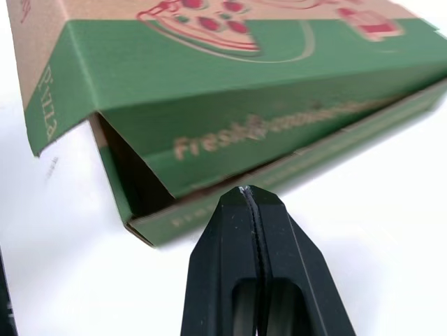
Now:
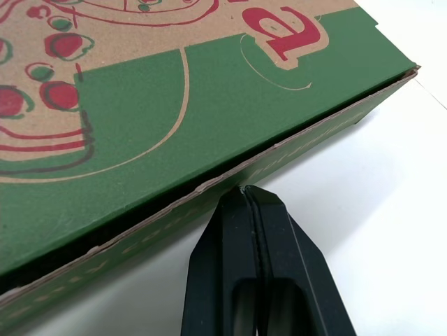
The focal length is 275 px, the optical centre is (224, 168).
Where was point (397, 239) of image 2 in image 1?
out of view
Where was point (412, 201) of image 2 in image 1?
out of view
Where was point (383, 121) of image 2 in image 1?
out of view
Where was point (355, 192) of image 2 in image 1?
out of view
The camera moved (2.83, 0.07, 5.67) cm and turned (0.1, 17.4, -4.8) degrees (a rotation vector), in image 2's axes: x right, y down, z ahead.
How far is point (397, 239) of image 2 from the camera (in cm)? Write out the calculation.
Same point in image 1: out of view, so can't triangulate
Depth ≈ 14.0 cm
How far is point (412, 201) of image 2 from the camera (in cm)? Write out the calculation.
Same point in image 1: out of view, so can't triangulate
Depth ≈ 15.4 cm
